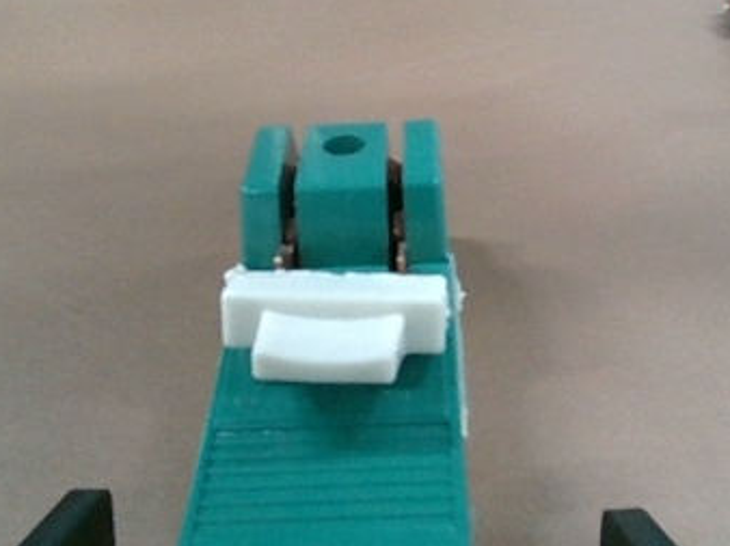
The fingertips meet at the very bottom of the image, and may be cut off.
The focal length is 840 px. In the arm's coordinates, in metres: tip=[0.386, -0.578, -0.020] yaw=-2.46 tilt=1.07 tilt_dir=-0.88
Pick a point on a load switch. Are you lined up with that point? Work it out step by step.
Load switch: pixel (338, 443)
Where the gripper would land if it went straight down: (360, 543)
Gap right in the picture: about 0.000 m
Gap up in the picture: about -0.011 m, ignoring height (the point only appears above the landing spot because of the viewpoint)
Picture right, in the arm's axes = (cos(yaw), sin(yaw)) = (cos(-2.46), sin(-2.46)) = (-0.777, -0.630)
Picture up, in the arm's axes = (-sin(yaw), cos(yaw)) = (0.630, -0.777)
Move = gap right * picture right + gap up * picture up = 0.000 * (-0.777, -0.630) + (-0.011) * (0.630, -0.777) = (-0.007, 0.009) m
New position = tip + move = (0.386, -0.578) + (-0.007, 0.009) = (0.379, -0.569) m
Length of the move = sqrt((-0.007)^2 + 0.009^2) = 0.011 m
Lined up (within 0.02 m)? 0.011 < 0.02, so yes
